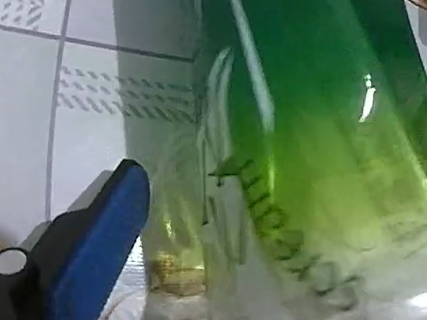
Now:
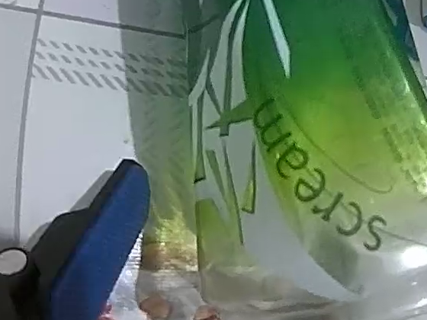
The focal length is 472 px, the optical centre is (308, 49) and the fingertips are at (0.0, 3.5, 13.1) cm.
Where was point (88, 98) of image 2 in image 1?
[114, 127]
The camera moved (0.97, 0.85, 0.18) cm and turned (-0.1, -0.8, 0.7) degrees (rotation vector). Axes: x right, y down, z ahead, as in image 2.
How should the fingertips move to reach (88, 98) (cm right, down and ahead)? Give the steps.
Match in image 1: (114, 127)
Lens distortion: too large to triangulate
Depth ~ 12.3 cm
Right of the camera ~ -6.2 cm
Down from the camera ~ 1.4 cm
Offset = (right, down, depth) - fingertips = (-6.2, 1.4, 12.3) - (0.0, 3.5, 13.1) = (-6.2, -2.1, -0.8) cm
Would the fingertips close on that exact spot? no
